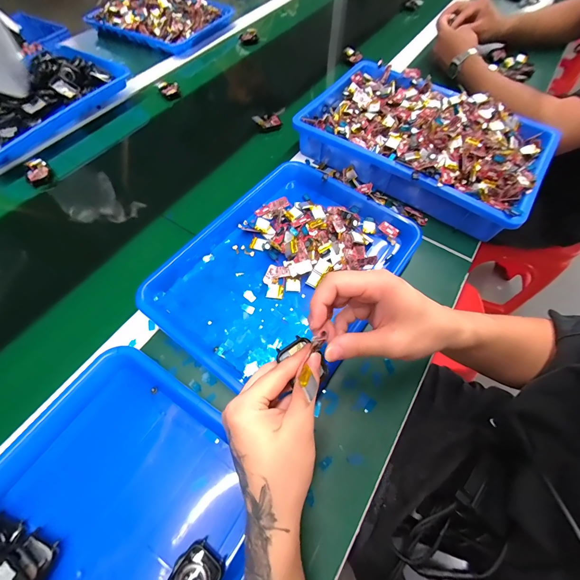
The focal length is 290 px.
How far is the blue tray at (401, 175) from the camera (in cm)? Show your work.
Edges: (294, 114), (530, 212)
True span ≈ 43.1 cm
Span in the image = √((530 - 294)² + (212 - 114)²) = 256 px
Depth = focal length × true span / span in the image = 290 × 43.1 / 256 = 48.8 cm
